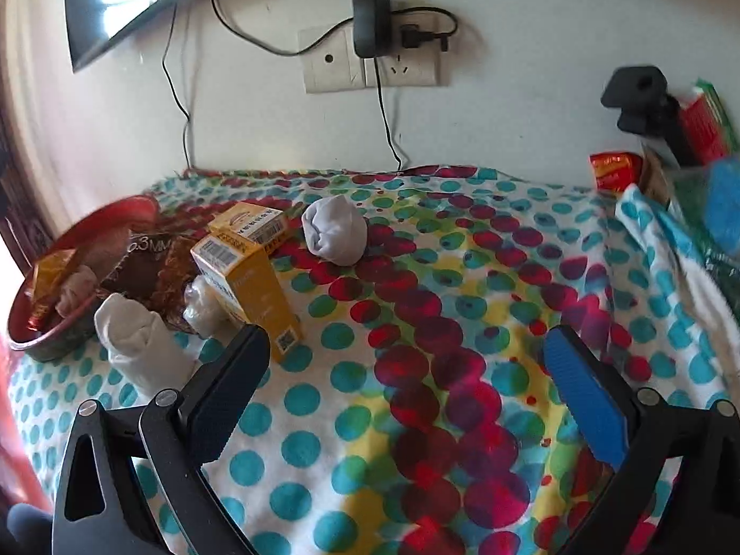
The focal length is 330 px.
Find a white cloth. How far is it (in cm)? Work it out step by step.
Pixel: (335, 225)
Edge pixels: (329, 197), (342, 265)
Size in the image = sqrt((342 - 329)^2 + (265 - 197)^2) = 69 px
Real size ≈ 6.0 cm
Depth = focal length * real size / size in the image = 330 * 6.0 / 69 = 28.7 cm
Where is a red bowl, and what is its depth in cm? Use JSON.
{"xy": [134, 210], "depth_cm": 39.8}
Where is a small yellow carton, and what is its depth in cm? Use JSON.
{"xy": [234, 264], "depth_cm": 16.0}
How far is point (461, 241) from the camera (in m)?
0.297
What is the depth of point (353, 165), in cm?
44.1
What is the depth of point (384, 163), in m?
0.430
